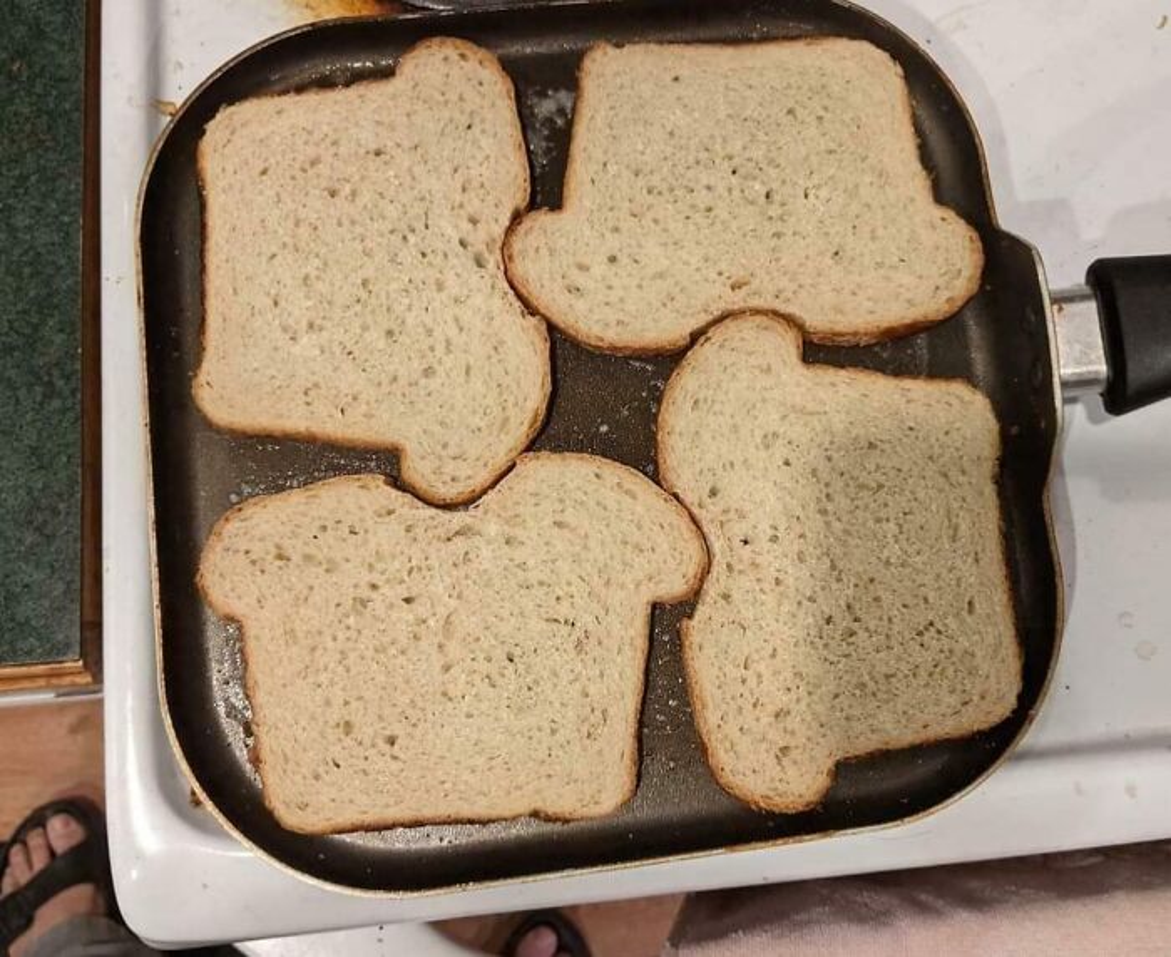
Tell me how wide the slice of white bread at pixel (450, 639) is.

11.5 centimetres

